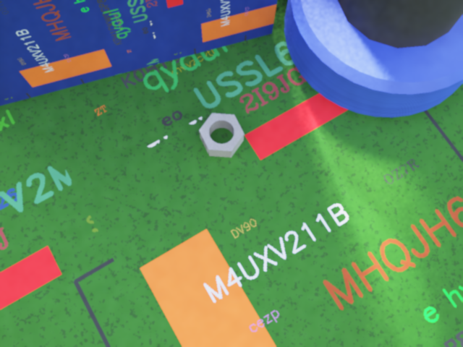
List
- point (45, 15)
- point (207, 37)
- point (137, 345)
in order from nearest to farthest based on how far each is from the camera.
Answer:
point (45, 15) → point (137, 345) → point (207, 37)

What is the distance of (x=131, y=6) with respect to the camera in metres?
0.211

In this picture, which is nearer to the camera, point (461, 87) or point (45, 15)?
point (45, 15)

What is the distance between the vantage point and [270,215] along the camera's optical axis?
0.789ft

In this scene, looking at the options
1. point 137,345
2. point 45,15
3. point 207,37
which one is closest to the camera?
point 45,15

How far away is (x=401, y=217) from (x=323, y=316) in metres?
0.062

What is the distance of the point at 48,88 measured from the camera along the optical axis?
252 millimetres

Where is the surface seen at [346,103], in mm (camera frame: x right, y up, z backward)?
(58, 35, -248)

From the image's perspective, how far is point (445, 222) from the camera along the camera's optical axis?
240 mm

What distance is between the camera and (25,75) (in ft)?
0.773

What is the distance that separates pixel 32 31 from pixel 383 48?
0.511 ft

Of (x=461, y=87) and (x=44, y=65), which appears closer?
(x=44, y=65)

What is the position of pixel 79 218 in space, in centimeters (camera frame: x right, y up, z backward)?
(-7.4, -2.2, -23.9)

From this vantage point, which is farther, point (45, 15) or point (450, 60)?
point (450, 60)

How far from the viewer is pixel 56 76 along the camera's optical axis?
0.244 meters

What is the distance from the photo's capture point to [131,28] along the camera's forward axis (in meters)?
0.226

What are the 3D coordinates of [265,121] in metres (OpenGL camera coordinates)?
(0.017, 0.027, -0.254)

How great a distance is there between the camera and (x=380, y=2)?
0.675 feet

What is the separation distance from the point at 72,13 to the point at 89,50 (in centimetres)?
3.0

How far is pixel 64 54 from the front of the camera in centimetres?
22.9

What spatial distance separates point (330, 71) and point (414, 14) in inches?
1.75

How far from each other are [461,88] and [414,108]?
3.9cm

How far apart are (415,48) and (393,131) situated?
0.045 metres
